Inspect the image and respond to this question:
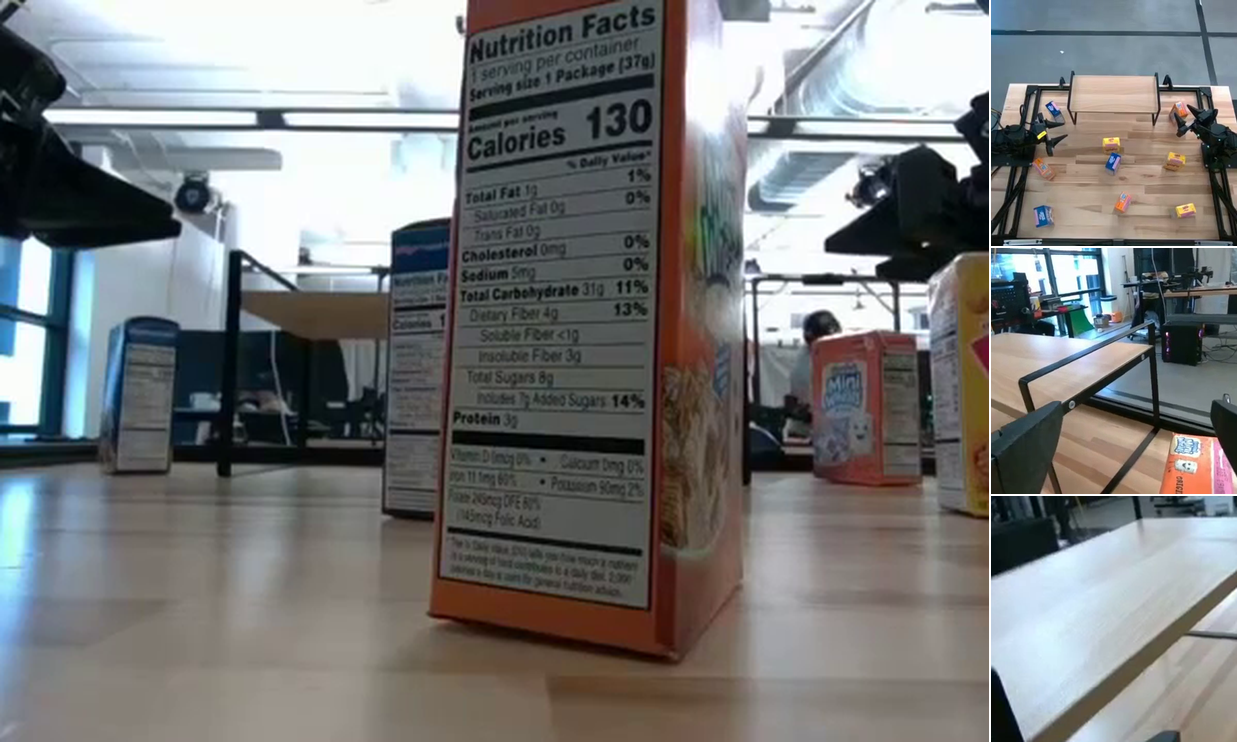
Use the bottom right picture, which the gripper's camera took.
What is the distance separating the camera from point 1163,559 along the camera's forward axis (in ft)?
1.240

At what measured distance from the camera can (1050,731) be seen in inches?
7.22

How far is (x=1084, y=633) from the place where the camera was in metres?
0.263

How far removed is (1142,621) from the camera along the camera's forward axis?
0.263m

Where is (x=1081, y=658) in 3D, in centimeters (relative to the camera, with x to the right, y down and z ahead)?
(-1.4, 1.9, 23.1)

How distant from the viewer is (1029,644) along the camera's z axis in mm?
261

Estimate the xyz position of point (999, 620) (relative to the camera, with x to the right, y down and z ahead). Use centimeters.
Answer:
(-6.6, 0.2, 30.8)

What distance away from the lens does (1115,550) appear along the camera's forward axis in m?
0.440

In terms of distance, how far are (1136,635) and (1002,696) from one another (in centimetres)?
9.7

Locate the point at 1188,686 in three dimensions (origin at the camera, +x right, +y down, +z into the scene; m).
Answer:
(0.076, 0.070, 0.474)

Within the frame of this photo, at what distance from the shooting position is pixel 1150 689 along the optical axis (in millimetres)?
487

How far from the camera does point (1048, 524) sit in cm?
365.8

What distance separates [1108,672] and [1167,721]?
22.9cm

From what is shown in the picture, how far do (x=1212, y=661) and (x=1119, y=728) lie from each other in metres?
0.144

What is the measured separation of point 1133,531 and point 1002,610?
219mm

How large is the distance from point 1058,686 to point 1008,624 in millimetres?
98

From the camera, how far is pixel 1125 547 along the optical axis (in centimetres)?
44.1
